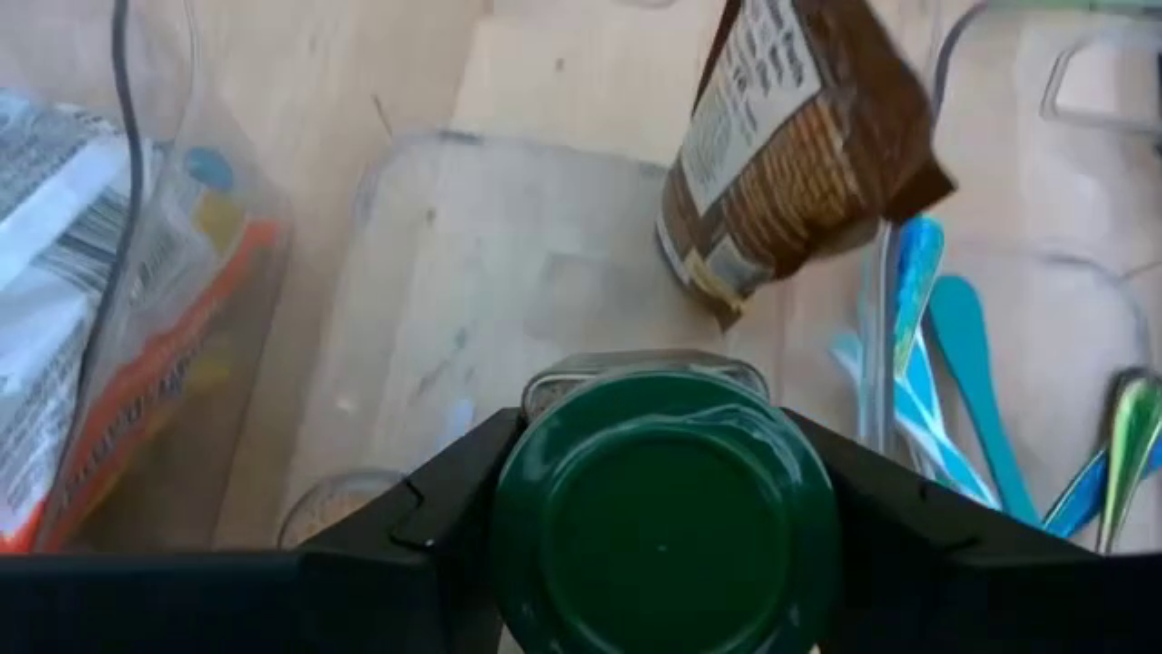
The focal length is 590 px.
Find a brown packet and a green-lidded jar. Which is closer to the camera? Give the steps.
Brown packet: pixel (805, 162), depth: about 11.9 cm
Green-lidded jar: pixel (667, 524), depth: about 7.1 cm
Depths: 7.1 < 11.9
Closer: green-lidded jar
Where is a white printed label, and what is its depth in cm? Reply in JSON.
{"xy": [765, 80], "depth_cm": 12.2}
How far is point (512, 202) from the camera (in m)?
0.22
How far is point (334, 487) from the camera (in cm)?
19.6
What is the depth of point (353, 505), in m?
0.19
